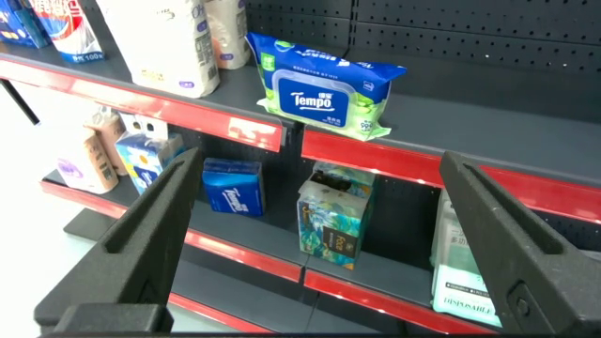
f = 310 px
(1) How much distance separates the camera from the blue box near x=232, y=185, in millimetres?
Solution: Approximately 670 millimetres.
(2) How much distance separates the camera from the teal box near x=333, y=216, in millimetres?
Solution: Approximately 557 millimetres.
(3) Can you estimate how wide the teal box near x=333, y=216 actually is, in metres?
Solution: Looks like 0.13 metres.
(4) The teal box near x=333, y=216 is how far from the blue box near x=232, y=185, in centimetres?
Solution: approx 24 centimetres
